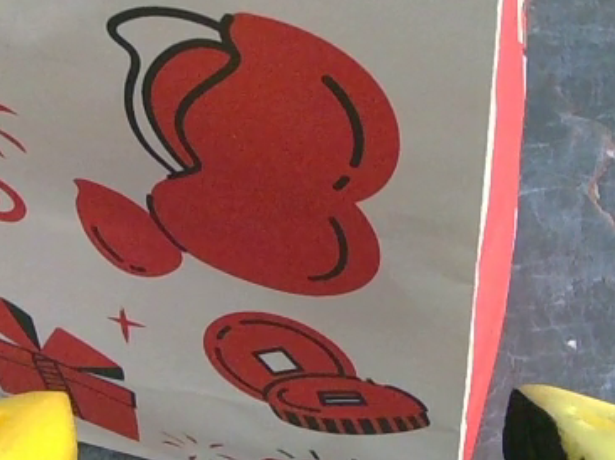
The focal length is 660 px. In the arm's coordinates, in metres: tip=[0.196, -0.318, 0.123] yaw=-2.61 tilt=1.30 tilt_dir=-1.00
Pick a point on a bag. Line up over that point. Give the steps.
Bag: at (162, 113)
Where the gripper would land: below the picture
Error right in the picture ≈ -0.011 m
Error up in the picture ≈ 0.030 m
Picture right, in the arm's axes = (cos(yaw), sin(yaw)) = (cos(-2.61), sin(-2.61)) = (-0.862, -0.507)
Picture up, in the arm's axes = (-sin(yaw), cos(yaw)) = (0.507, -0.862)
Move = error right × picture right + error up × picture up = -0.011 × (-0.862, -0.507) + 0.030 × (0.507, -0.862) = (0.025, -0.020) m
Target = tip + move = (0.196, -0.318) + (0.025, -0.020) = (0.221, -0.338) m
Length of the move = √(0.025² + (-0.020)²) = 0.032 m
Lined up to begin with (within 0.02 m)? 0.032 ≥ 0.02, so no
